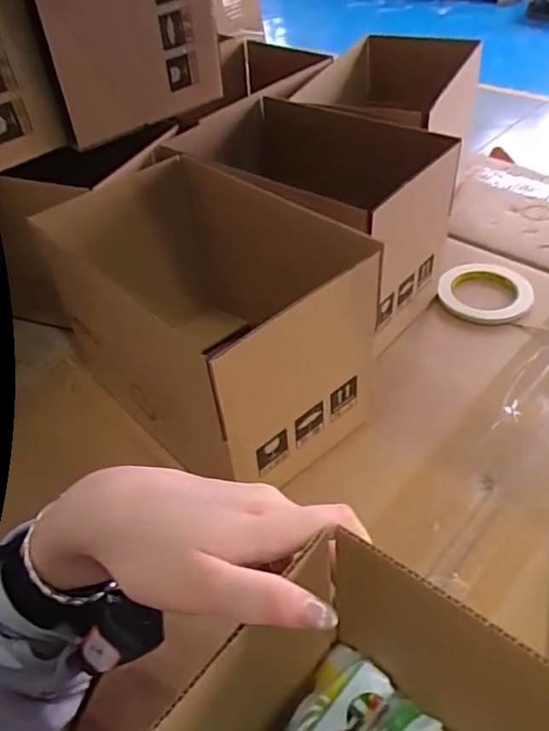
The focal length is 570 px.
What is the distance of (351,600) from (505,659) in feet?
0.329

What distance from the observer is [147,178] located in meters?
0.566

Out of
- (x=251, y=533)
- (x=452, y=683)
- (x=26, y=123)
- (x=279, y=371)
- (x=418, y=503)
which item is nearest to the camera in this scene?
(x=251, y=533)

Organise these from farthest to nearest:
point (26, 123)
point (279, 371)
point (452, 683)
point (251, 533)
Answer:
point (26, 123), point (279, 371), point (452, 683), point (251, 533)

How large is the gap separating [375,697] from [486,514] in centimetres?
20.7

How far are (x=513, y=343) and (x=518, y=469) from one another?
0.179 meters

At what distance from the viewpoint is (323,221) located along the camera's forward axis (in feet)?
1.595

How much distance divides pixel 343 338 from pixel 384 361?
0.174 m

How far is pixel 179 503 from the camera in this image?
10.81 inches

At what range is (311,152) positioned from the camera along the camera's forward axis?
705 mm

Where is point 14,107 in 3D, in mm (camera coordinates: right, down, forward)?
(-251, -249, 553)

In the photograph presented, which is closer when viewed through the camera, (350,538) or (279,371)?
(350,538)

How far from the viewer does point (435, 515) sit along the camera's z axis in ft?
1.645

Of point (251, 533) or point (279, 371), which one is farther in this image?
point (279, 371)

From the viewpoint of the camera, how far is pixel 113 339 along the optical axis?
52.2 cm

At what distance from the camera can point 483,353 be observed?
0.640 meters

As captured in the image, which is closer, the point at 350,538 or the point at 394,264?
the point at 350,538

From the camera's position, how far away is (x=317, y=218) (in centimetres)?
49.1

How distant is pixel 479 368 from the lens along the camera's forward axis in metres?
0.621

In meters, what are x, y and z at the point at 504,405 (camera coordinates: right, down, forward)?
(0.234, 0.040, 0.583)

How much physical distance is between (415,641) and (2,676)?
235mm

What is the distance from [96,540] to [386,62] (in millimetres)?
818

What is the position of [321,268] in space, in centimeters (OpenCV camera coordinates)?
(4.1, -8.4, 49.5)
